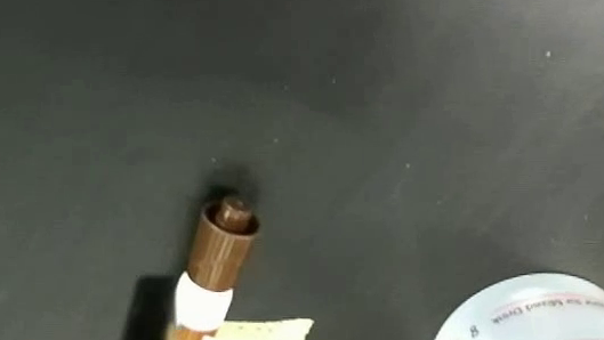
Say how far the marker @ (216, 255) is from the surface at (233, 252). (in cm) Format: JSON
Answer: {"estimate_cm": 0.5}
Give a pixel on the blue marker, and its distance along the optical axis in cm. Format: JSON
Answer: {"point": null, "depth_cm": null}
